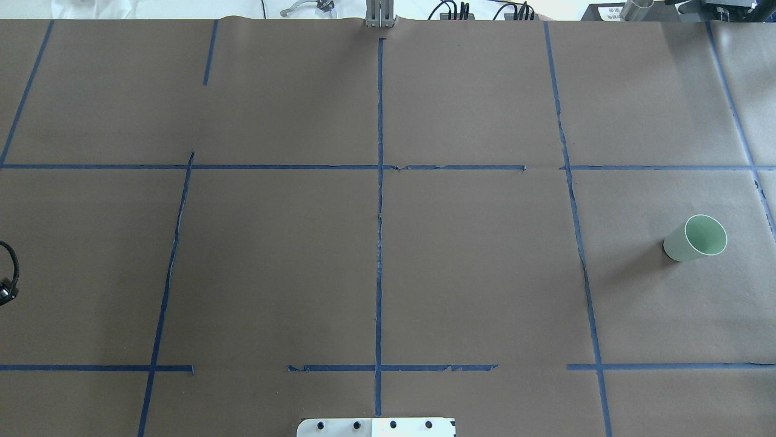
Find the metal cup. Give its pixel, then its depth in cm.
(630, 11), 107.6 cm
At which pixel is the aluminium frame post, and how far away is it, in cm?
(379, 13), 99.1 cm
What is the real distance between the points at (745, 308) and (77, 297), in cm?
125.3
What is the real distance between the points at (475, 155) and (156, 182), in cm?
67.5
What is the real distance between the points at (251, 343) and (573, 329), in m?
0.593
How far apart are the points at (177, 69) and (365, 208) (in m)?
0.559
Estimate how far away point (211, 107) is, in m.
0.944
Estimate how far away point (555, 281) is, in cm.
81.8
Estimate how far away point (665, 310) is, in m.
0.795
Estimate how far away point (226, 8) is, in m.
1.191
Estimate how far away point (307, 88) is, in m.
0.971
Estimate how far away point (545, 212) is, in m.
0.863
